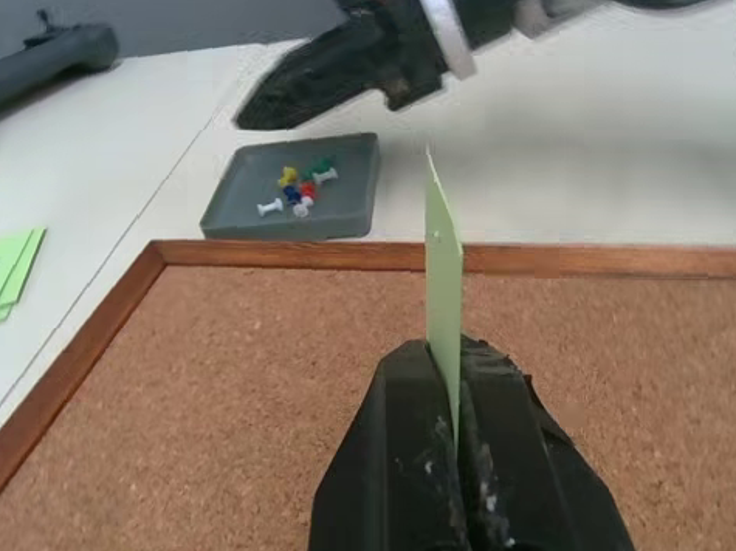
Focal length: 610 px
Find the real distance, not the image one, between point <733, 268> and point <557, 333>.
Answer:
7.7 cm.
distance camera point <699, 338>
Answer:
20.8 cm.
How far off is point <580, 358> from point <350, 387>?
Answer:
8.1 cm.
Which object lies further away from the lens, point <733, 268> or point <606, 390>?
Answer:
Point <733, 268>.
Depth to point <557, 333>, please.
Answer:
22.1 cm.
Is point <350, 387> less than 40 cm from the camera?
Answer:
Yes.
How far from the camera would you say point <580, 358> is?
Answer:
21.0 cm.
